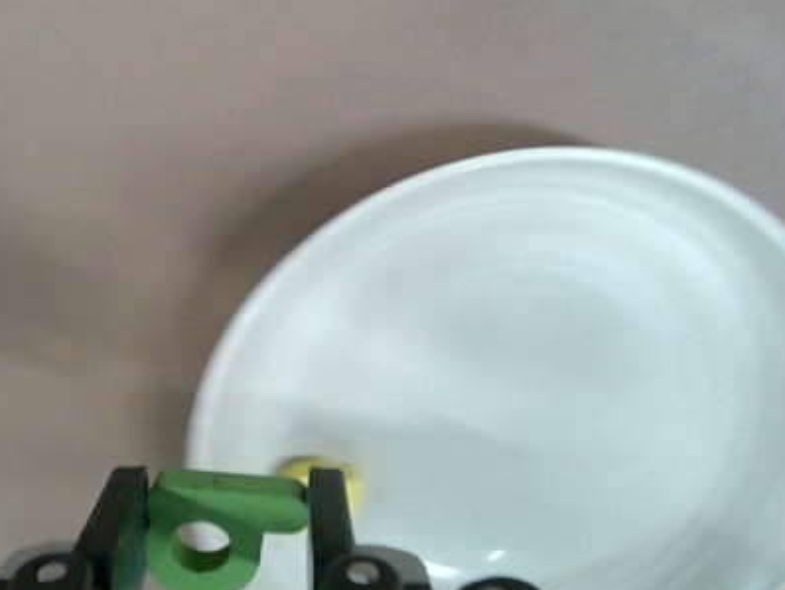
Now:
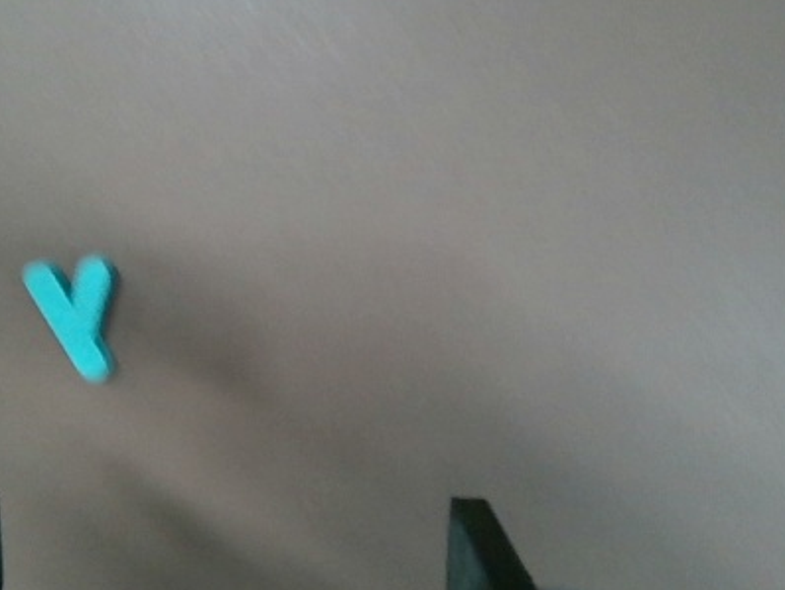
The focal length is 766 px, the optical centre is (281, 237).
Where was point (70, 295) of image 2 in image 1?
out of view
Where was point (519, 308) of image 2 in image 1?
out of view
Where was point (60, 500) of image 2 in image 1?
out of view
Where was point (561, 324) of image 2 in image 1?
out of view
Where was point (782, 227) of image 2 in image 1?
out of view
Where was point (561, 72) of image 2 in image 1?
out of view
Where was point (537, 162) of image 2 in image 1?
out of view
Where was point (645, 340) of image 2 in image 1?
out of view
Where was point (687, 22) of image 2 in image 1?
out of view
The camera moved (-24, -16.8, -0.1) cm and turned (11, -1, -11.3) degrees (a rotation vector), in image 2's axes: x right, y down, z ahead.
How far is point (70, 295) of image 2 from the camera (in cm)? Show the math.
In image 1: out of view, so can't triangulate
Estimated depth ≈ 21.0 cm
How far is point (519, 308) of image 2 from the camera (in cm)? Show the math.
In image 1: out of view, so can't triangulate
Estimated depth ≈ 21.0 cm
